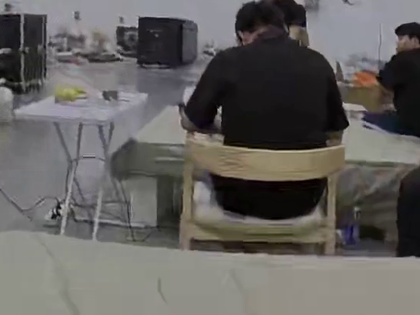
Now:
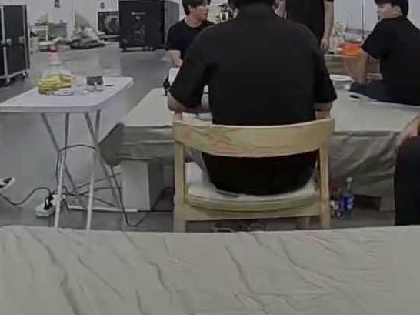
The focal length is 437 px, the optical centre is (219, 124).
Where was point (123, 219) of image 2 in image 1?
[129, 234]
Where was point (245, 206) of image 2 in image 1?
[251, 229]
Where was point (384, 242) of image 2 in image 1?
[386, 271]
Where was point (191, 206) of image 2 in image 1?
[197, 224]
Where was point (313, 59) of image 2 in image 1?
[328, 86]
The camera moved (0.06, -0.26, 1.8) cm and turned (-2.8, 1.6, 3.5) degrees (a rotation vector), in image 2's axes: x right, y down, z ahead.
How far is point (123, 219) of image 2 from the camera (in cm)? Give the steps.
Match in image 1: (129, 234)
Lens distortion: small
Corrected for the turn = (129, 234) rotated by (2.8, -1.6, -3.5) degrees = (124, 218)
Shift in x = 124 - 123 = 1 px, too small to triangulate
Depth ~ 217.0 cm
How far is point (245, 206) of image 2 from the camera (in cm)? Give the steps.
Match in image 1: (251, 229)
Lens distortion: small
Corrected for the turn = (251, 229) rotated by (2.8, -1.6, -3.5) degrees = (244, 205)
Shift in x = 244 - 245 = -1 px, too small to triangulate
Depth ~ 142.9 cm
